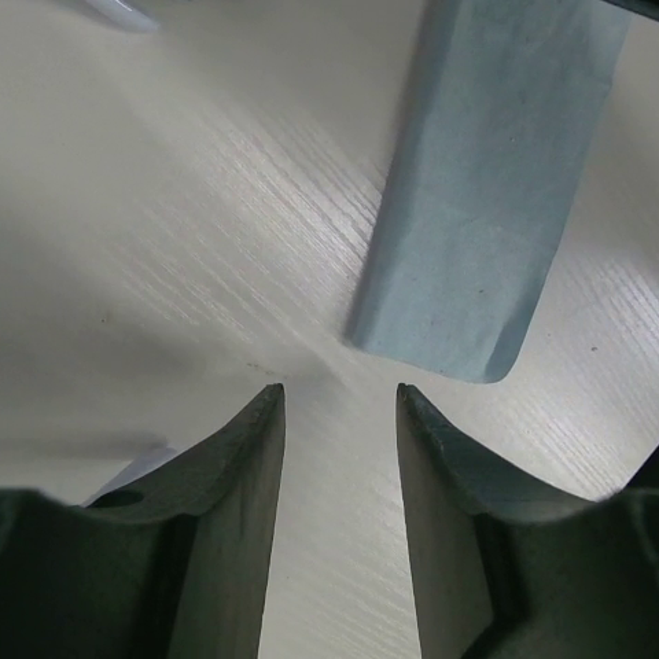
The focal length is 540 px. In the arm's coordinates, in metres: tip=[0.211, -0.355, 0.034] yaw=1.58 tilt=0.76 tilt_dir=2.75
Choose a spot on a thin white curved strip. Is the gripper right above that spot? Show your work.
Thin white curved strip: at (136, 21)
Where the gripper would land: (311, 373)
Error right in the picture ≈ -0.045 m
Error up in the picture ≈ 0.097 m
Picture right, in the arm's axes = (cos(yaw), sin(yaw)) = (cos(1.58), sin(1.58)) = (-0.009, 1.000)
Picture up, in the arm's axes = (-sin(yaw), cos(yaw)) = (-1.000, -0.009)
Move = error right × picture right + error up × picture up = -0.045 × (-0.009, 1.000) + 0.097 × (-1.000, -0.009) = (-0.097, -0.046) m
Goal = tip + move = (0.211, -0.355) + (-0.097, -0.046) = (0.114, -0.401) m
Distance to move = √((-0.097)² + (-0.046)²) = 0.107 m
Lined up (within 0.02 m)? 0.107 ≥ 0.02, so no
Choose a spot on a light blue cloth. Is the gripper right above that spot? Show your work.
Light blue cloth: at (514, 74)
Where the gripper would land: (311, 373)
Error right in the picture ≈ 0.071 m
Error up in the picture ≈ 0.094 m
Picture right, in the arm's axes = (cos(yaw), sin(yaw)) = (cos(1.58), sin(1.58)) = (-0.009, 1.000)
Picture up, in the arm's axes = (-sin(yaw), cos(yaw)) = (-1.000, -0.009)
Move = error right × picture right + error up × picture up = 0.071 × (-0.009, 1.000) + 0.094 × (-1.000, -0.009) = (-0.095, 0.070) m
Goal = tip + move = (0.211, -0.355) + (-0.095, 0.070) = (0.116, -0.285) m
Distance to move = √((-0.095)² + 0.070²) = 0.118 m
Lined up (within 0.02 m)? 0.118 ≥ 0.02, so no
